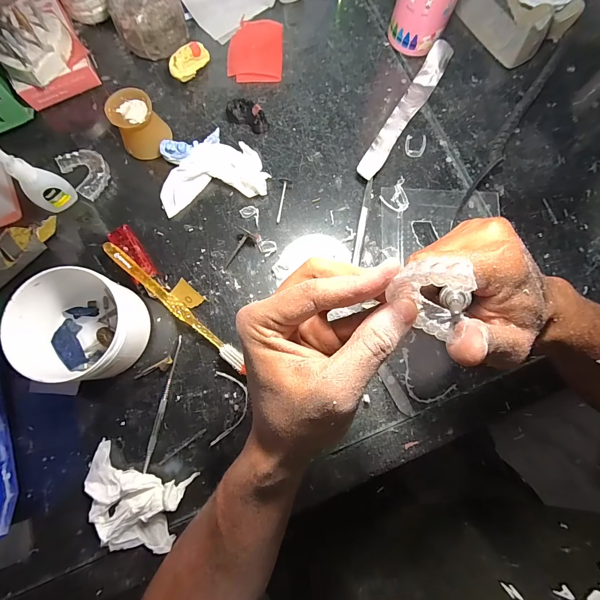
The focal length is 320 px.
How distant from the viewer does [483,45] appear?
0.392 meters

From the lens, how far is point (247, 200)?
34.6cm

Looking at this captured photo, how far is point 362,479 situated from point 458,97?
43.2 cm

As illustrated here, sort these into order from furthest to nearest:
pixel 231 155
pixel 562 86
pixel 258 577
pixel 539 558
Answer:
pixel 562 86
pixel 231 155
pixel 539 558
pixel 258 577

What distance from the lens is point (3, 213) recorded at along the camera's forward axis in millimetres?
319

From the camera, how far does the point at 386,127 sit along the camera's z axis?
364mm

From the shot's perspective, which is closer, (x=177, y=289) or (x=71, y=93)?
(x=177, y=289)

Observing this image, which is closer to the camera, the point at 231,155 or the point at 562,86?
the point at 231,155

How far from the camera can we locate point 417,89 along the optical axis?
0.376 meters

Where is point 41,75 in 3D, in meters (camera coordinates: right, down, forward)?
(-0.258, -0.224, 0.321)

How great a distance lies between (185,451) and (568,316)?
1.057ft

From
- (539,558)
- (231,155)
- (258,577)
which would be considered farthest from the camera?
(231,155)

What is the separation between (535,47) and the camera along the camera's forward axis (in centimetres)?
37.8

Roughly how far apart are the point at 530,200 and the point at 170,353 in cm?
41.4

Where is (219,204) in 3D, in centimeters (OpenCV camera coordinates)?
(-8.6, -10.2, 34.6)

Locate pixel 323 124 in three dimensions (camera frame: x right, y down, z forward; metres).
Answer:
(0.027, -0.201, 0.368)

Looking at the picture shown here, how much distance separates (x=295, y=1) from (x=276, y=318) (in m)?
0.442

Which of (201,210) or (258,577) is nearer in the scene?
(258,577)

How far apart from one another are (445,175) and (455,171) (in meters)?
0.013

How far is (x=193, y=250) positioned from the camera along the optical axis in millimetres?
333

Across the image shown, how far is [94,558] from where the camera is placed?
274 mm

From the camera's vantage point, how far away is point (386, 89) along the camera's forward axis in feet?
1.241

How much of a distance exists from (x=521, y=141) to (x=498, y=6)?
0.183 metres
